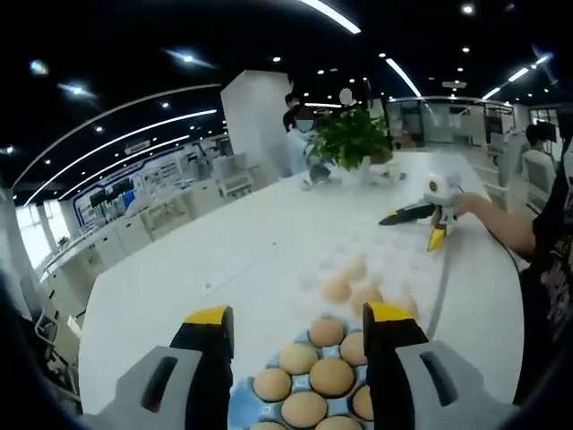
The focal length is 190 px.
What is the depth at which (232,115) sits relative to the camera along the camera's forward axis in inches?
127.74

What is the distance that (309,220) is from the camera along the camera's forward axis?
58.6 cm

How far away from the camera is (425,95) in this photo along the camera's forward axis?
12.049 feet

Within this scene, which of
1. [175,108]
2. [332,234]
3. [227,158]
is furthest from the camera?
[175,108]

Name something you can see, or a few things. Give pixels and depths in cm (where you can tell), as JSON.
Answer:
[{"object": "white tray", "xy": [394, 269], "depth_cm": 27.2}, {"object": "blue egg tray", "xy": [242, 408]}]

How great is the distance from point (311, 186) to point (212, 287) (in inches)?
27.07

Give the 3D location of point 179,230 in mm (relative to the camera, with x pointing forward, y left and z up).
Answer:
(793, 550, -58)

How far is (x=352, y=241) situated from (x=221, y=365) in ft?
1.164

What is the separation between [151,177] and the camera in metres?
4.456

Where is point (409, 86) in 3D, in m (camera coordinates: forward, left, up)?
(3.730, -3.370, 3.841)

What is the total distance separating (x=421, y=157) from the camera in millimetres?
1197

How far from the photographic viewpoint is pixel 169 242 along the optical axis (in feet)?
2.260

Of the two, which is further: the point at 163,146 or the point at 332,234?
the point at 163,146

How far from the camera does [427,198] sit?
0.341 m

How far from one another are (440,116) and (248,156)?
18.434 feet

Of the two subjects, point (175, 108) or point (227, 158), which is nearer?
point (227, 158)

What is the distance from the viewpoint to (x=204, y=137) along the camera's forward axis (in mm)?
4800

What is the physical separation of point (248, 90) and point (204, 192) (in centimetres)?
195.0
